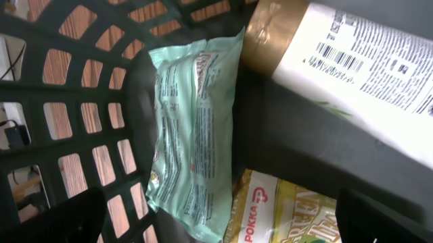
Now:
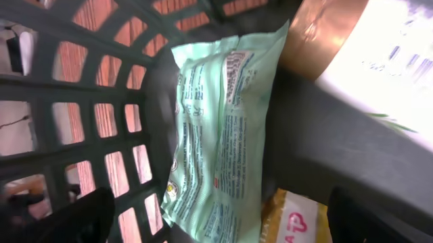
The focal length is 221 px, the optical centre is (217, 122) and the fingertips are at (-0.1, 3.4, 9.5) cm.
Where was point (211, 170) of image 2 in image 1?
[188, 157]
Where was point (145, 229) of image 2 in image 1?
[132, 216]
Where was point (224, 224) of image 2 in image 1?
[200, 201]
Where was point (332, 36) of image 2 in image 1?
[279, 40]
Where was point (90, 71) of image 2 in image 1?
[76, 74]
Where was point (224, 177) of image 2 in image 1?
[198, 161]
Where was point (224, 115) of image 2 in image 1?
[195, 108]
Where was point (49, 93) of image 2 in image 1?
[38, 95]
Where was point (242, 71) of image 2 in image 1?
[208, 70]
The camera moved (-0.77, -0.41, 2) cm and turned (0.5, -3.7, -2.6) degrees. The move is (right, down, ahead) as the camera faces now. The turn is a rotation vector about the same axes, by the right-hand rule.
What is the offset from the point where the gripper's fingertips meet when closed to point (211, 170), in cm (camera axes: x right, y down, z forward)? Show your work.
In image 1: (188, 157)
Lens distortion: small
Without the rotation = (188, 157) rotated by (-0.5, 3.7, 2.6) degrees = (201, 158)
Parallax in y = 158 − 170 = -12 px
Pixels from centre = 158 − 122 = 36 px
Depth = (focal length × move down − pixels from centre × move ahead) / parallax = (221 × (-0.41) − 36 × 2) / (-12) = (-90.61 − 72) / (-12) = -162.61 / (-12) = 13.6 cm
Right of the camera = (x − centre x) × depth / focal length = (211 − 217) × 13.6 / 221 = -0.4 cm
Down from the camera = (y − centre y) × depth / focal length = (170 − 122) × 13.6 / 221 = 3.0 cm
Offset = (right, down, depth) − fingertips = (-0.4, 3.0, 13.6) − (-0.1, 3.4, 9.5) = (-0.3, -0.4, 4.1) cm
Between the fingers? no
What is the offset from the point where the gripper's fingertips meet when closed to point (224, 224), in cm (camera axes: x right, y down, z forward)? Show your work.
In image 1: (200, 201)
Lens distortion: small
Without the rotation = (200, 201) rotated by (-0.5, 3.7, 2.6) degrees = (211, 202)
Parallax in y = 202 − 224 = -22 px
Pixels from centre = 202 − 122 = 80 px
Depth = (focal length × move down − pixels from centre × move ahead) / parallax = (221 × (-0.41) − 80 × 2) / (-22) = (-90.61 − 160) / (-22) = -250.61 / (-22) = 11.4 cm
Right of the camera = (x − centre x) × depth / focal length = (224 − 217) × 11.4 / 221 = 0.4 cm
Down from the camera = (y − centre y) × depth / focal length = (224 − 122) × 11.4 / 221 = 5.3 cm
Offset = (right, down, depth) − fingertips = (0.4, 5.3, 11.4) − (-0.1, 3.4, 9.5) = (0.5, 1.9, 1.9) cm
Between the fingers? no
